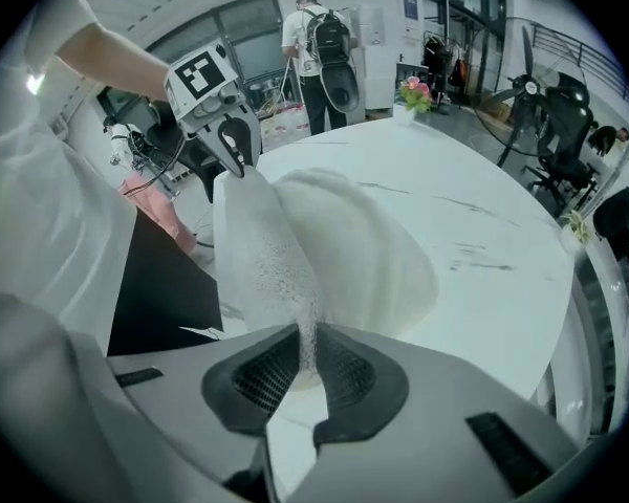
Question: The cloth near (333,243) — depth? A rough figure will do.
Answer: Looks like 21 cm.

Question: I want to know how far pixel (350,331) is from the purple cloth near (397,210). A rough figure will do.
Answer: This photo doesn't show any purple cloth.

